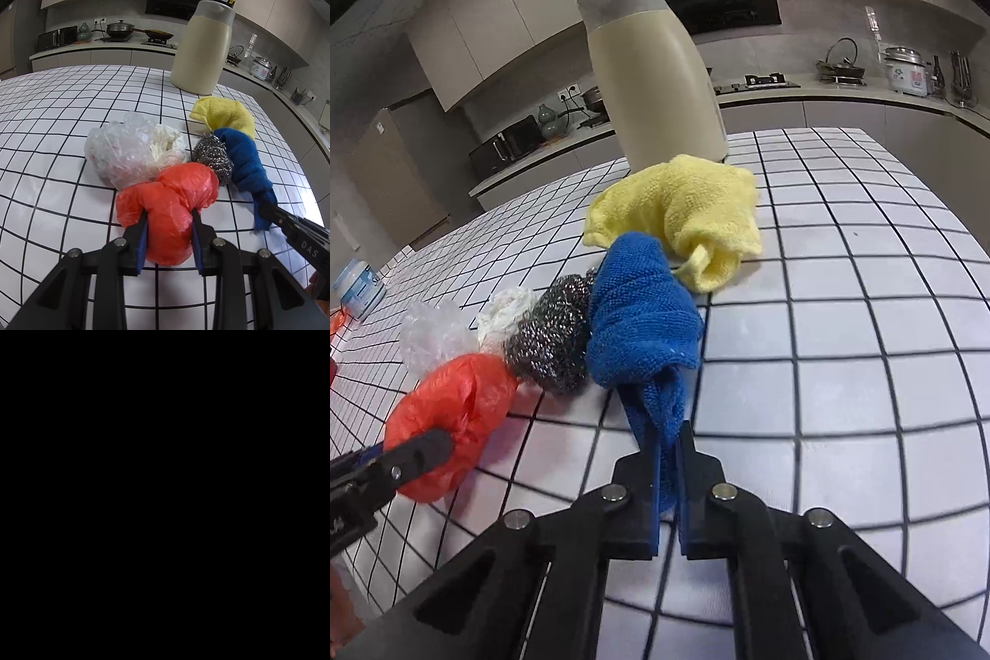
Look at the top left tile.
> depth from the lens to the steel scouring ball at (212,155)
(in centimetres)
Roughly 16.9 centimetres.
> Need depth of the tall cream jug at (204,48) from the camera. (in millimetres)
270 millimetres, roughly.
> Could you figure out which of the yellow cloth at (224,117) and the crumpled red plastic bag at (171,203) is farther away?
The yellow cloth is farther.
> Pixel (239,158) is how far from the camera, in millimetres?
176 millimetres from the camera.
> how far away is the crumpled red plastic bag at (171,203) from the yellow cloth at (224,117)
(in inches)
I get 7.6 inches.
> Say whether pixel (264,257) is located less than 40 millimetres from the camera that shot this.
Nope
